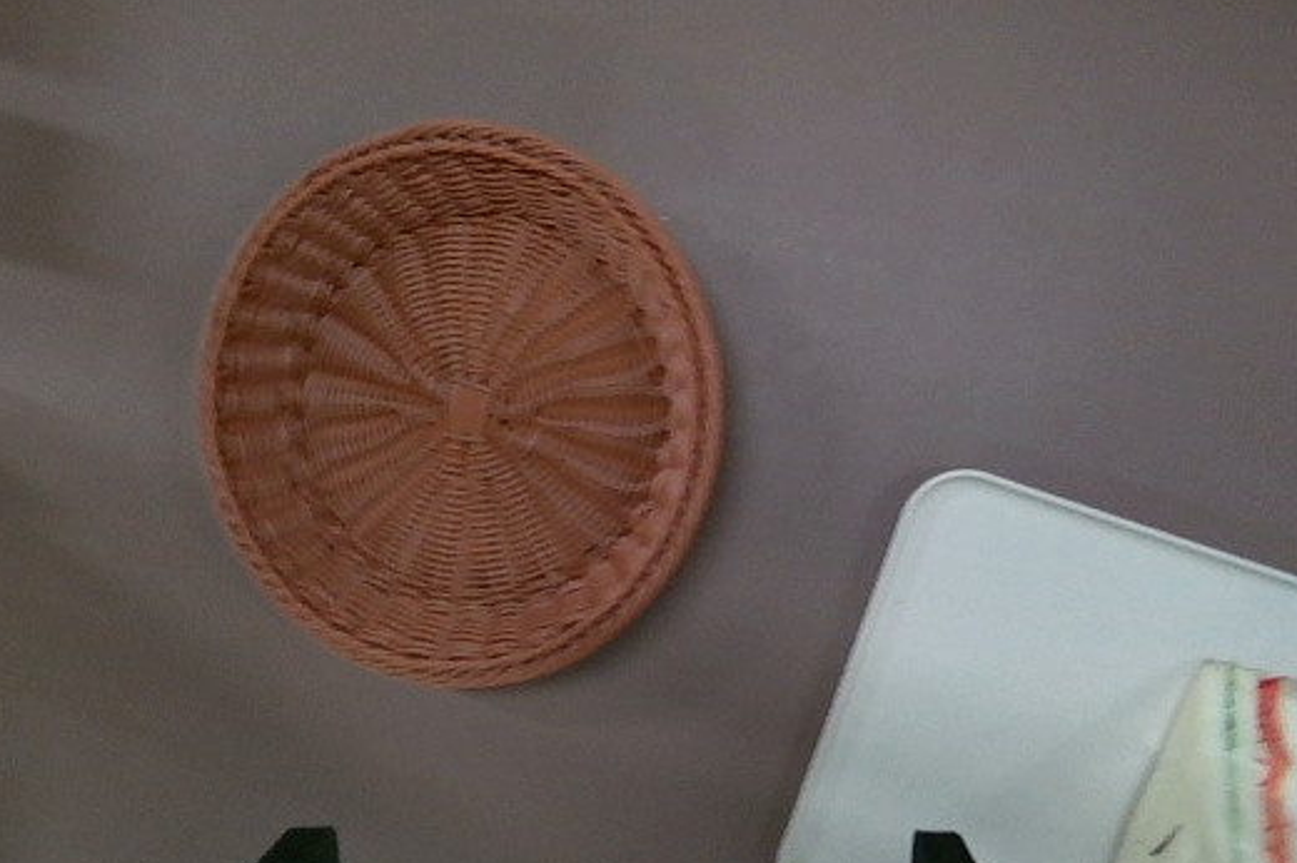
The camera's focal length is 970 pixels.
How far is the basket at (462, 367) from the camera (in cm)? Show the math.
Actual span ≈ 29.0 cm
Edge pixels: (461, 125), (461, 687)
Apparent span = 687 - 125 = 562 px
Distance = focal length * actual span / apparent span = 970 * 29.0 / 562 = 50.1 cm
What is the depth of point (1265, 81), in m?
0.48
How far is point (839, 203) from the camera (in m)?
0.52
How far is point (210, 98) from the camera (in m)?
0.57
